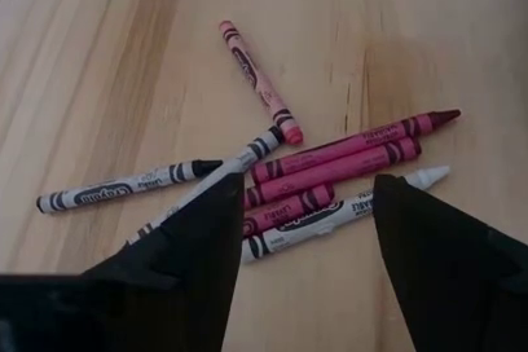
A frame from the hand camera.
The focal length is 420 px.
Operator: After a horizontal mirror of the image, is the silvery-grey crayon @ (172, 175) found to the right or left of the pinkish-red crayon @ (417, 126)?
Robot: right
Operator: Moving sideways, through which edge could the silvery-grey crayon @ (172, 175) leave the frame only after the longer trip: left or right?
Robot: right
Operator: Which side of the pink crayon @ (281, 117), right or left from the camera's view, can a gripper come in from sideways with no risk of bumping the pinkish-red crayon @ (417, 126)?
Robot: left
